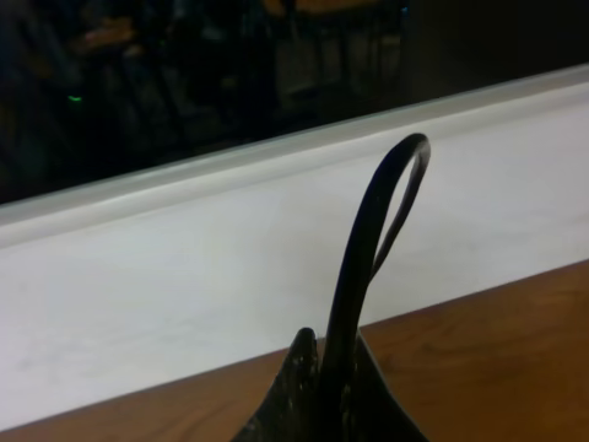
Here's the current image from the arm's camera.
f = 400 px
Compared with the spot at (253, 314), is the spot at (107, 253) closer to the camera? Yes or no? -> Yes
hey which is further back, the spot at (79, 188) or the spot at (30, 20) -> The spot at (79, 188)
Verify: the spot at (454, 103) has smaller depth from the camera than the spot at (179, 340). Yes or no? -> Yes
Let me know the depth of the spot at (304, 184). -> Around 0.492 metres
